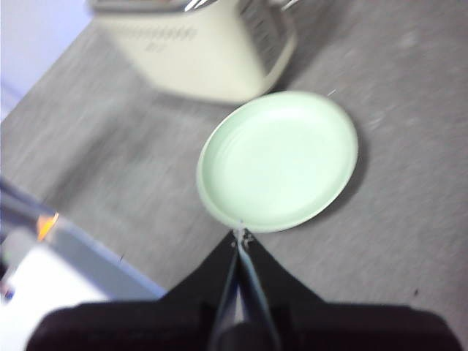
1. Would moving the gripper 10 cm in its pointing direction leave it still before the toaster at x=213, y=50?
yes
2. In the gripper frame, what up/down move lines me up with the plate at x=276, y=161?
down by 6.4 cm
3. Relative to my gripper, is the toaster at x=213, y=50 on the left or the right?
left
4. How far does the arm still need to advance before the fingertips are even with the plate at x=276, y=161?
roughly 28.3 cm
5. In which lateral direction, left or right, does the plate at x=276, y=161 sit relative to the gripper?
right
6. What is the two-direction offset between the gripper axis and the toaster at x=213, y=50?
left by 3.0 cm, then up by 6.7 cm
